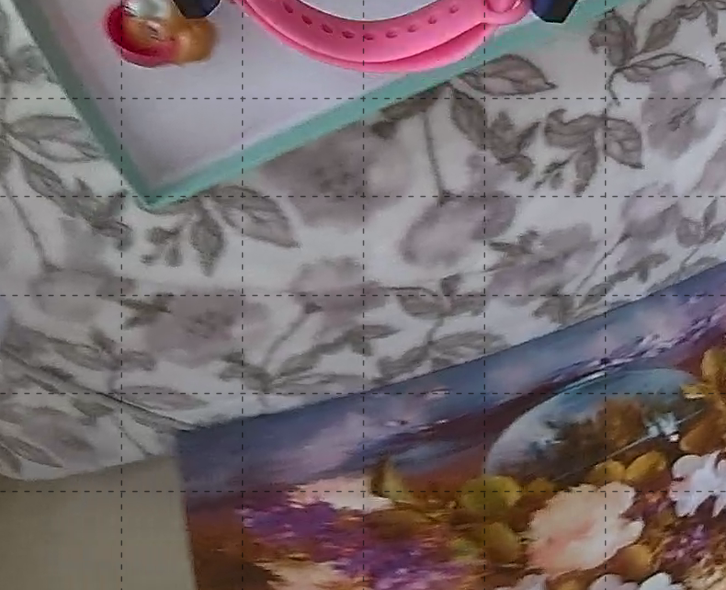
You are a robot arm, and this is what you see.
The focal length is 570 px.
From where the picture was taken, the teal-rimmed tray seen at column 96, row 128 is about 21 cm away.
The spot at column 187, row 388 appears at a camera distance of 37 cm.
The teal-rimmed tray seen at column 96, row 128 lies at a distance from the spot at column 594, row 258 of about 32 cm.
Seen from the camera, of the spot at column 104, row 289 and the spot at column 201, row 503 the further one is the spot at column 201, row 503.
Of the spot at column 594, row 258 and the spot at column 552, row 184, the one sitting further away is the spot at column 594, row 258.
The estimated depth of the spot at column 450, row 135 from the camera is 28 cm.
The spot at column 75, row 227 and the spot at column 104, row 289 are 4 cm apart.
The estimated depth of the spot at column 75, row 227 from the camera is 27 cm.
